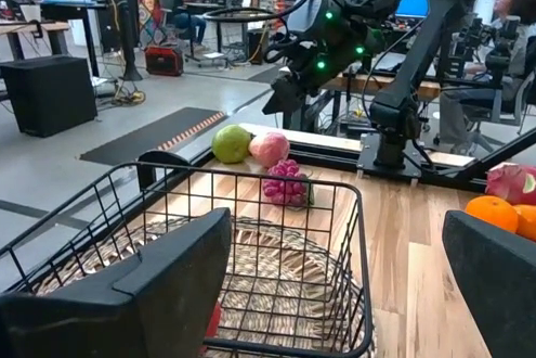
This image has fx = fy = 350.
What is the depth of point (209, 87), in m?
4.397
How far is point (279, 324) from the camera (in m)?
0.368
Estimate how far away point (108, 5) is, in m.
3.669
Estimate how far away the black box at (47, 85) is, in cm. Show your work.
Physical size: about 58.9 cm
Opposite edges: (41, 58), (59, 131)
Apparent size = sqrt((59 - 41)^2 + (131 - 58)^2) = 75 px
Distance = focal length * physical size / apparent size = 350 * 58.9 / 75 = 274.9 cm
